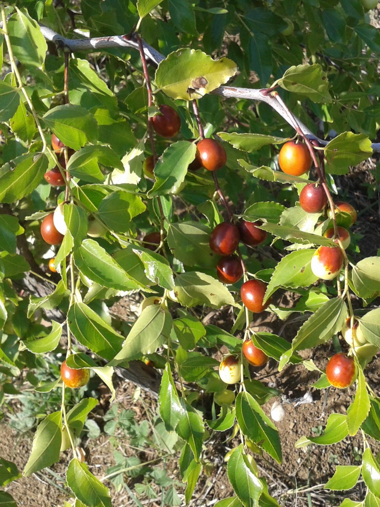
the glossy red fruit at (327, 262) range from camera (centimetres): 38.9
nearest pick (the point at (166, 115), the jujube fruit at (294, 158)): jujube fruit at (294, 158)
the green leaf at (192, 73) range from camera (centimetres): 44.4
the glossy red fruit at (327, 262) to the jujube fruit at (294, 158) dist (centimetres): 7.0
the point at (188, 71) depth value (centimetres): 44.4
range to the point at (148, 339) (centimetres): 42.6
